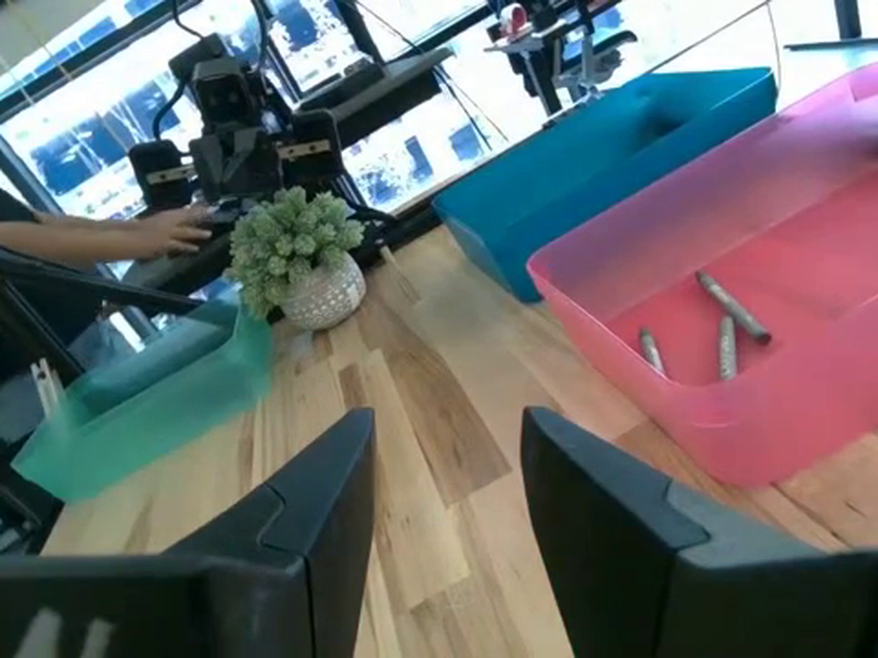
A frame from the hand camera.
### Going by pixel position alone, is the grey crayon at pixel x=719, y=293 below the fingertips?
No.

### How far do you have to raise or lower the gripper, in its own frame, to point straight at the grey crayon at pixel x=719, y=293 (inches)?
1.9 inches down.

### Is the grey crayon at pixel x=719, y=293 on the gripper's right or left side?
Right.

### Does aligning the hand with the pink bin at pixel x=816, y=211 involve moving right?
Yes.

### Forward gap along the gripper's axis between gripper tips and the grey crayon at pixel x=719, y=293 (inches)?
About 9.7 inches.

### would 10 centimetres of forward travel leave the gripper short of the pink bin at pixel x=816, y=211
Yes.

